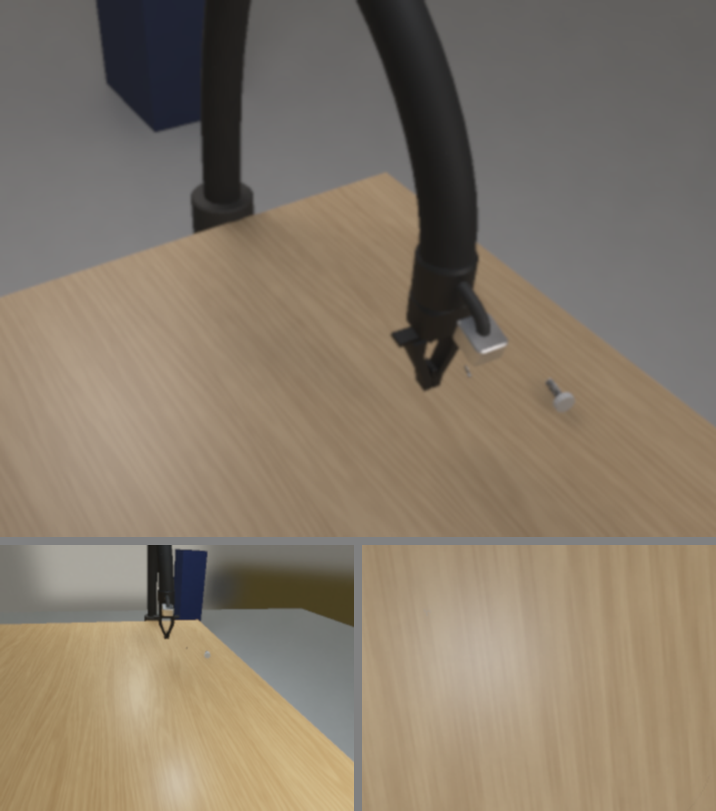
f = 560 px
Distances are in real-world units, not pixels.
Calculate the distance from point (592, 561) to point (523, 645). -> 3.3 centimetres
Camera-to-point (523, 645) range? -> 17.2 centimetres
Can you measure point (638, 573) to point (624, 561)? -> 0.6 centimetres
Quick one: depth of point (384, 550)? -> 16.7 centimetres
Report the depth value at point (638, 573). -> 16.9 centimetres
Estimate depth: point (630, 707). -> 17.5 centimetres
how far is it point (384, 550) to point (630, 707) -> 8.8 centimetres
